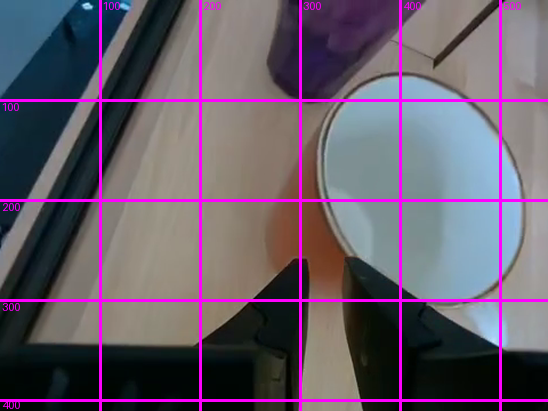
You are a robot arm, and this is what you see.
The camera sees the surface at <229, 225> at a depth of 24.0 centimetres.
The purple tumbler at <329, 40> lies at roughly 22.0 centimetres from the camera.
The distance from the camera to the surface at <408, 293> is 7.8 centimetres.
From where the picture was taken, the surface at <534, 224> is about 36.0 centimetres away.
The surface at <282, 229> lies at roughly 24.7 centimetres from the camera.
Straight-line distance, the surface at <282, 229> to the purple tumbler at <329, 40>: 12.1 centimetres.
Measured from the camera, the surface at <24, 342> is 22.5 centimetres away.
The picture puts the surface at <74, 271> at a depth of 24.4 centimetres.
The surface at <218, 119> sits 26.0 centimetres from the camera.
